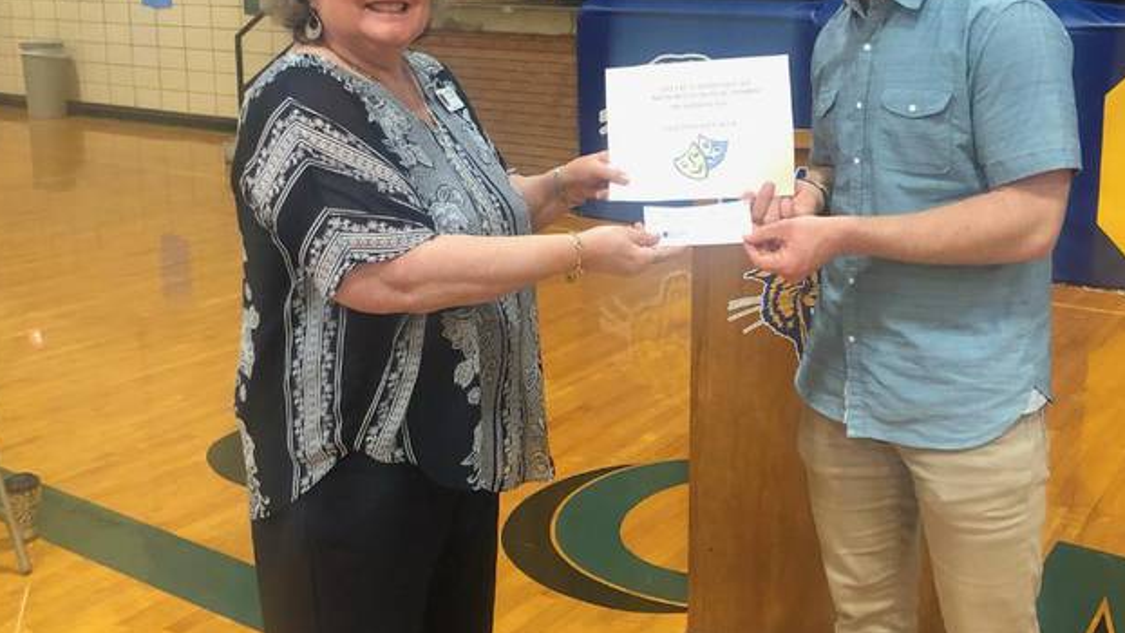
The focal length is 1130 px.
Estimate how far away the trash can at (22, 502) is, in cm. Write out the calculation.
Endpoints: (5, 470), (30, 541)
Physical span ≈ 18.9 cm
Span in the image = √((30 − 5)² + (541 − 470)²) = 75 px
Distance = focal length × physical span / span in the image = 1130 × 18.9 / 75 = 284.8 cm
